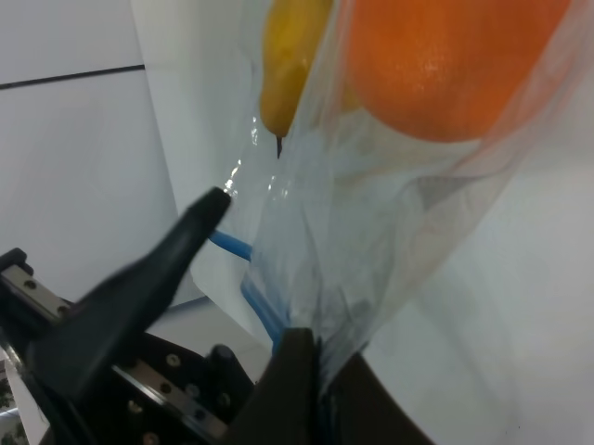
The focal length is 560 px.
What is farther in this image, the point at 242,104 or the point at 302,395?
the point at 242,104

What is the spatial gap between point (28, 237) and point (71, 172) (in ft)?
0.37

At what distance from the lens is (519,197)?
0.903 feet

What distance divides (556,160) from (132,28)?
700 mm

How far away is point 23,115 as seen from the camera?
30.62 inches

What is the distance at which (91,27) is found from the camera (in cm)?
78.2

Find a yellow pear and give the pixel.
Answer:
[289,57]

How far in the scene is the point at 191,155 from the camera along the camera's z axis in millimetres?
752

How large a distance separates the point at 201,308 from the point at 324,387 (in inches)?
50.80

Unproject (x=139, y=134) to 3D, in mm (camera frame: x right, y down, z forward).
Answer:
(-241, -134, 859)

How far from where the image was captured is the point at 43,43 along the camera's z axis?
2.493 ft

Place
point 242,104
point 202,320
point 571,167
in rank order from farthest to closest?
point 202,320, point 242,104, point 571,167

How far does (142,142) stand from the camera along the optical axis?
86.4 centimetres

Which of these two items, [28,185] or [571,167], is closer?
[571,167]

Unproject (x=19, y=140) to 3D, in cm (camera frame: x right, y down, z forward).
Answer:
(-38.4, -11.4, 78.4)

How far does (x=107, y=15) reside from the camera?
30.95 inches

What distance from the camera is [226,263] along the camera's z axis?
75.9 cm

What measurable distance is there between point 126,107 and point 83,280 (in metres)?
0.28
